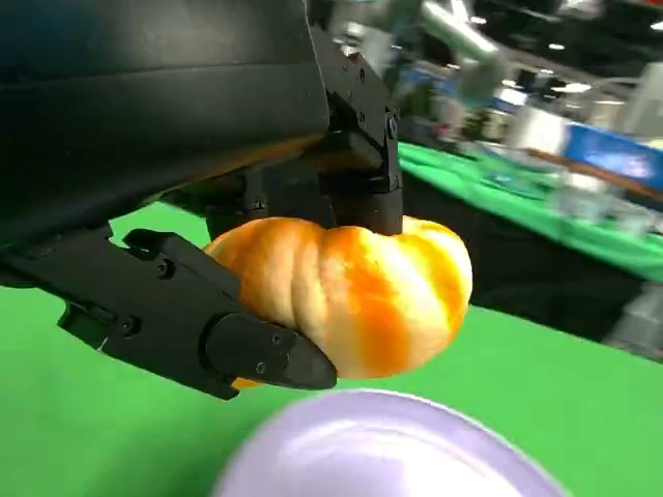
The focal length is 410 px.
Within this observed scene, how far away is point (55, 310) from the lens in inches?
10.98

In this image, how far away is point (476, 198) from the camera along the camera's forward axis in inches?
29.85

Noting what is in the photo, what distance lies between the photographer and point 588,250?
757 mm

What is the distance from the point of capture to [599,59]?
2.933m

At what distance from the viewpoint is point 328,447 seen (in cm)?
23.0

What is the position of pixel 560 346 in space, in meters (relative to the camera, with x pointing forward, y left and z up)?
(0.452, -0.250, -0.108)

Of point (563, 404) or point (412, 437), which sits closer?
point (412, 437)

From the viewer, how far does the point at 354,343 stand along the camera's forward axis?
0.121 metres

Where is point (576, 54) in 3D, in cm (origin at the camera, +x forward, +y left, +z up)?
(295.2, -175.2, 144.0)

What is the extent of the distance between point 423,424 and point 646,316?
0.764 meters

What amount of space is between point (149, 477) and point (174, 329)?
15.2cm

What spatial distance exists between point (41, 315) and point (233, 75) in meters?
0.281

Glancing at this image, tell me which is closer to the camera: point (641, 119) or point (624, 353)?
point (624, 353)

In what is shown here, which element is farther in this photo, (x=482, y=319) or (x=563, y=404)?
(x=482, y=319)

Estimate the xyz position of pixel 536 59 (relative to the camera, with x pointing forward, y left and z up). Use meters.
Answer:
(3.012, -1.483, 1.428)

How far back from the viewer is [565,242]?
2.503ft

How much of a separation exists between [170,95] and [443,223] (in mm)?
754

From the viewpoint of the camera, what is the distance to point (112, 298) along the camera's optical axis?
0.245 feet

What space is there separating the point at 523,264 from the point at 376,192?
0.746 metres

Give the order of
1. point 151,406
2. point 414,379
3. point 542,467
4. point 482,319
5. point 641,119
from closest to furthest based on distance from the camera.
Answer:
point 151,406 < point 542,467 < point 414,379 < point 482,319 < point 641,119

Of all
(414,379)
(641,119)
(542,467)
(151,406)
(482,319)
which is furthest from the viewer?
(641,119)

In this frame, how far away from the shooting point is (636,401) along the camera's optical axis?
0.388m
